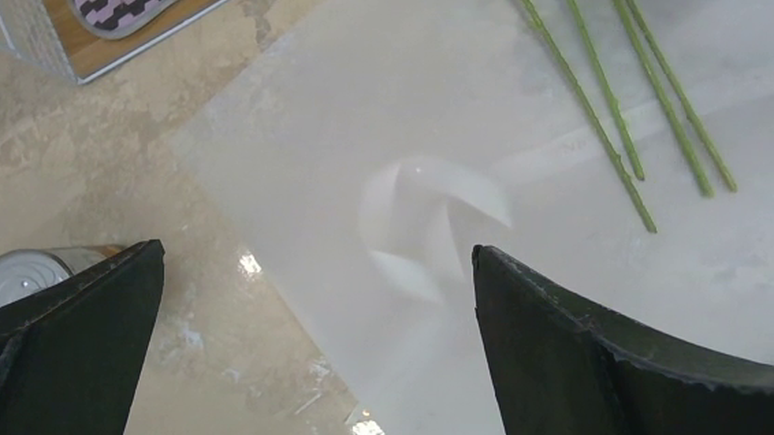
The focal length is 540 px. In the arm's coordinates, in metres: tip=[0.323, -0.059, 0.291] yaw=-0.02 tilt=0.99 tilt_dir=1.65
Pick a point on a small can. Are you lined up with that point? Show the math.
Small can: at (18, 274)
Spot straight below the gripper: (381, 245)
Gap right in the picture ≈ -0.225 m
Gap up in the picture ≈ -0.019 m
Picture right, in the arm's axes = (cos(yaw), sin(yaw)) = (cos(-0.02), sin(-0.02)) = (1.000, -0.020)
Picture up, in the arm's axes = (-sin(yaw), cos(yaw)) = (0.020, 1.000)
Move = gap right * picture right + gap up * picture up = -0.225 * (1.000, -0.020) + (-0.019) * (0.020, 1.000) = (-0.225, -0.014) m
Target = tip + move = (0.323, -0.059) + (-0.225, -0.014) = (0.098, -0.073) m
Distance to move = sqrt((-0.225)^2 + (-0.014)^2) = 0.225 m
Lined up (within 0.02 m)? 0.225 >= 0.02, so no
